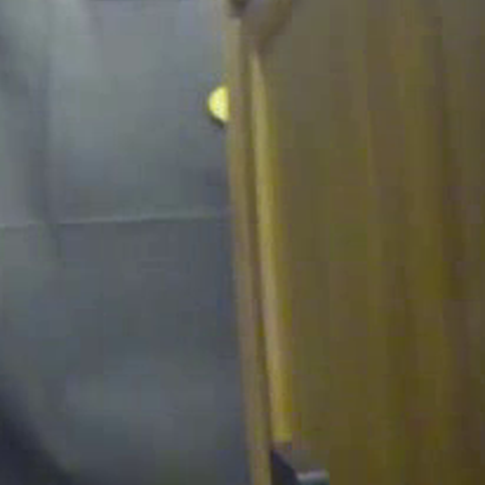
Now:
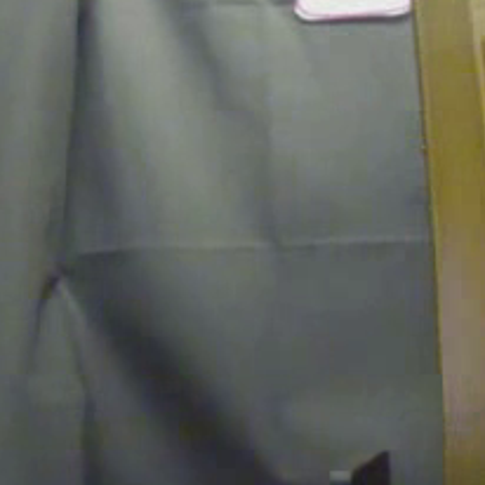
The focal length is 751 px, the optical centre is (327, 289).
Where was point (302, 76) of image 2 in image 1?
[85, 52]
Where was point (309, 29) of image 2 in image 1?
[97, 4]
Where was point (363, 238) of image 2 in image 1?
[137, 218]
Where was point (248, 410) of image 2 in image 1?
[25, 395]
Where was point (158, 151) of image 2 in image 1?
out of view
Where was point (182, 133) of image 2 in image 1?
out of view
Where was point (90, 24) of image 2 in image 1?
out of view
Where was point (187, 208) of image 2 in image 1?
out of view
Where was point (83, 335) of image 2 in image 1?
out of view
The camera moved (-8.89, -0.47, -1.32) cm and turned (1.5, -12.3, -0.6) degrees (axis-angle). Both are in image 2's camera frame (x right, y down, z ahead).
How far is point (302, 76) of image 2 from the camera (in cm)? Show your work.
Match in image 1: (85, 52)
Lens distortion: too large to triangulate
Depth by eye ≈ 107.8 cm
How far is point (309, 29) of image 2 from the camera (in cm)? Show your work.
Match in image 1: (97, 4)
Lens distortion: too large to triangulate
Depth by eye ≈ 109.1 cm
